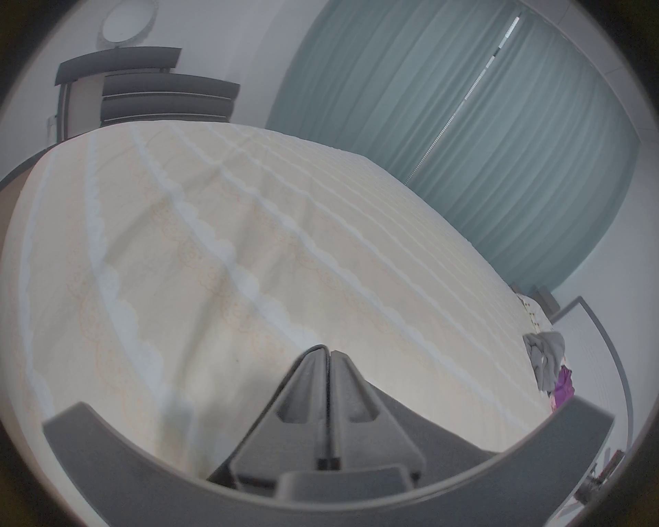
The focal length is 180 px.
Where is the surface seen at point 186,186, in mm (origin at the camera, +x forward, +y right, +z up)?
(138, -141, 77)

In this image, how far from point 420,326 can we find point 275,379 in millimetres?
151

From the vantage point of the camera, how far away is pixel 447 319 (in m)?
0.202

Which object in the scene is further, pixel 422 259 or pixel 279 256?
pixel 422 259

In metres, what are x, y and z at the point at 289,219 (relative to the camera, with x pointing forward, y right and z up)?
(0.178, -0.041, 0.046)

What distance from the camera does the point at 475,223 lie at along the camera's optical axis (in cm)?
112.7

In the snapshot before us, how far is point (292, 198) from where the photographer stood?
211mm

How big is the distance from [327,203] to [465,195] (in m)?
1.399

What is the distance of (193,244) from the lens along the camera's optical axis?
0.355 ft

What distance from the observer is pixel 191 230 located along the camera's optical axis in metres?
0.114

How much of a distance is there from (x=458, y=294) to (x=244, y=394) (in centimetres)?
34.3

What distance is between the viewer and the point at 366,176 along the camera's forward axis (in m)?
0.572

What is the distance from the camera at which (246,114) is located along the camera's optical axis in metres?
1.360

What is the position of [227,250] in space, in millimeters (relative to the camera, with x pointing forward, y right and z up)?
(120, -74, 10)

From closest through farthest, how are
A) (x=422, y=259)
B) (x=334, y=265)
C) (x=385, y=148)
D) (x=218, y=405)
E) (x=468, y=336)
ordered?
1. (x=218, y=405)
2. (x=334, y=265)
3. (x=468, y=336)
4. (x=422, y=259)
5. (x=385, y=148)

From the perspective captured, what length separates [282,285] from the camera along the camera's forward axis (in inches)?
4.91

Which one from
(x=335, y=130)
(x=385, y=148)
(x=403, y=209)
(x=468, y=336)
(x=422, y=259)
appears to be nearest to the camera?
(x=468, y=336)

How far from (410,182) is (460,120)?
0.620 m

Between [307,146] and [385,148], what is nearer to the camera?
[307,146]

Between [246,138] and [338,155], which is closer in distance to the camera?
[246,138]

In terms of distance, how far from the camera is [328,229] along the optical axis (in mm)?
202

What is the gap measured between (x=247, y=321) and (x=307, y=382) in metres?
0.051
